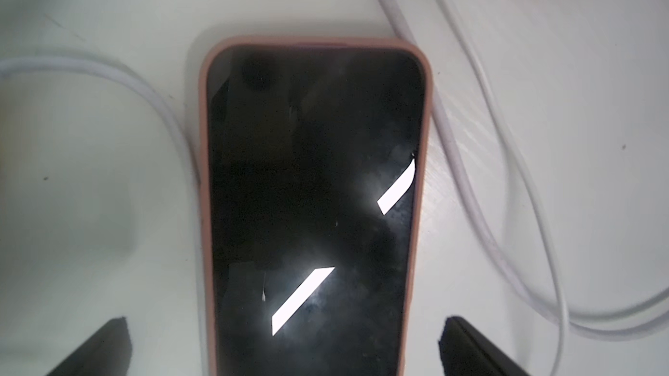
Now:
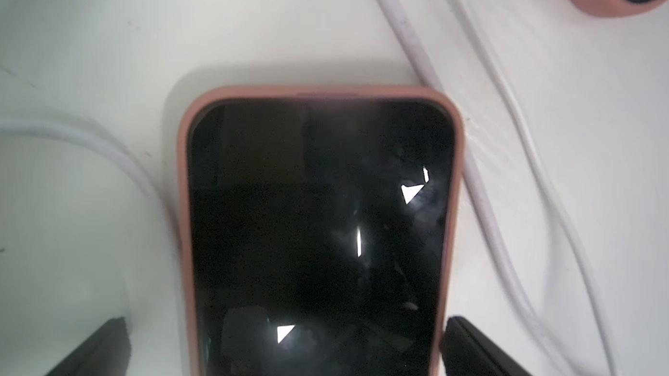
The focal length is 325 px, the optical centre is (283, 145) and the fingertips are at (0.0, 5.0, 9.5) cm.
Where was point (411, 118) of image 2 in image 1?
[389, 66]
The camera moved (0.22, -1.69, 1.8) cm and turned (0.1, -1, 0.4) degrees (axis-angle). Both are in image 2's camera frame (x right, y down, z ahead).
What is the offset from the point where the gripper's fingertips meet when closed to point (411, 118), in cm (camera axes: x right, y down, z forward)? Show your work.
Match in image 1: (389, 66)
Lens distortion: small, but non-square pixels can throw off triangulation
Estimated depth ≈ 8.2 cm
Right of the camera = (x − centre x) × depth / focal length = (411 − 283) × 8.2 / 325 = 3.2 cm
Down from the camera = (y − centre y) × depth / focal length = (118 − 145) × 8.2 / 325 = -0.7 cm
From the fingertips = (right, down, depth) − fingertips = (3.2, -0.7, 8.2) − (0.0, 5.0, 9.5) = (3.2, -5.7, -1.3) cm
Would the fingertips close on that exact spot? no
